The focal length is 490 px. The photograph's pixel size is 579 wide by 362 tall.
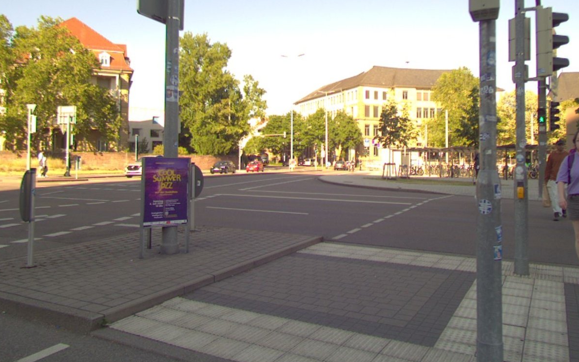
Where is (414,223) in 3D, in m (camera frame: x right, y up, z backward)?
(2.61, -0.85, -10.11)

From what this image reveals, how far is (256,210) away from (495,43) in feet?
32.3

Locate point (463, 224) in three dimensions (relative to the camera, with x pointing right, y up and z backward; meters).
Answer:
(3.59, -0.86, -10.03)

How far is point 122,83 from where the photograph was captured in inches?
3026

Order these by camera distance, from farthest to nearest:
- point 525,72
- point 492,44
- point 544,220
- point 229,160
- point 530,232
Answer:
point 229,160, point 544,220, point 530,232, point 525,72, point 492,44

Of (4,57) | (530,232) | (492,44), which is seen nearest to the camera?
(492,44)

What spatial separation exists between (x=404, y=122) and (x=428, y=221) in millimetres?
23403

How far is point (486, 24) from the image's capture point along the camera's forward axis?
3.14 meters

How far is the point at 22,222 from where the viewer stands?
10591 mm

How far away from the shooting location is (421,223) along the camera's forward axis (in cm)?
1004

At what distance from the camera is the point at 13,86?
61653 millimetres

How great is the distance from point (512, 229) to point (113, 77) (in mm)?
73461

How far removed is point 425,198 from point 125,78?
70.2m

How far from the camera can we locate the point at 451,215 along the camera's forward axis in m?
11.3

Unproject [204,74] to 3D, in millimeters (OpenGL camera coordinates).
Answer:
(-13820, 16908, -78844)

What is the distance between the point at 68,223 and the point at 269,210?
183 inches

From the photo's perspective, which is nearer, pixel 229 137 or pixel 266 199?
pixel 266 199

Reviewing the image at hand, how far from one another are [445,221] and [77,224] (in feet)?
25.4

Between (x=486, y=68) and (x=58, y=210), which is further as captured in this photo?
(x=58, y=210)

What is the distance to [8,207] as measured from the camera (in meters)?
13.4

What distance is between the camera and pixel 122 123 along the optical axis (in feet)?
254

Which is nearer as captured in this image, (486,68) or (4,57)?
(486,68)

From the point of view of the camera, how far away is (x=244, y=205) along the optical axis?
532 inches
